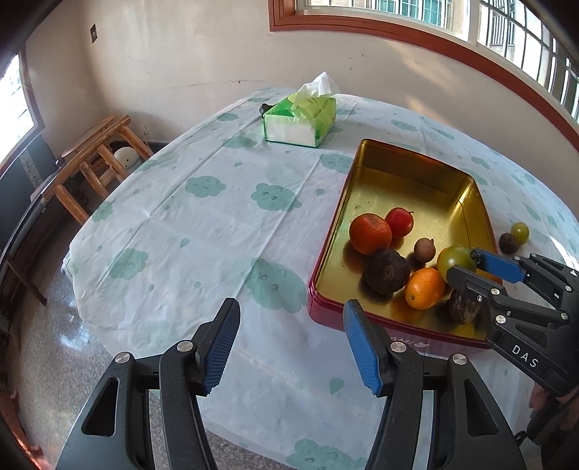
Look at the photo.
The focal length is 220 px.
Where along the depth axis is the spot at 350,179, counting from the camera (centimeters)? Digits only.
21.4
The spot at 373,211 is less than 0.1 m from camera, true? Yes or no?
no
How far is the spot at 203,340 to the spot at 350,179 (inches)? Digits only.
7.7
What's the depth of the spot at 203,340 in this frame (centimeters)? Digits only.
7.8
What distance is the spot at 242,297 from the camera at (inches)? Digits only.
7.7
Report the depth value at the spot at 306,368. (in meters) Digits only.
0.156
